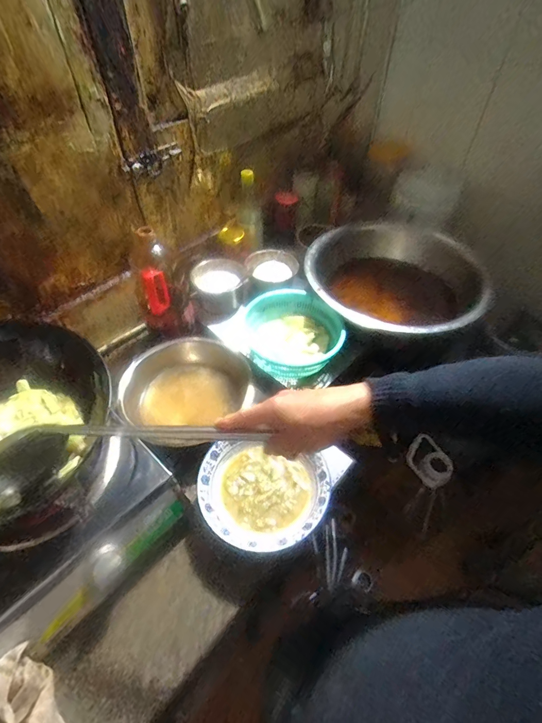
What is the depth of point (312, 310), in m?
0.821
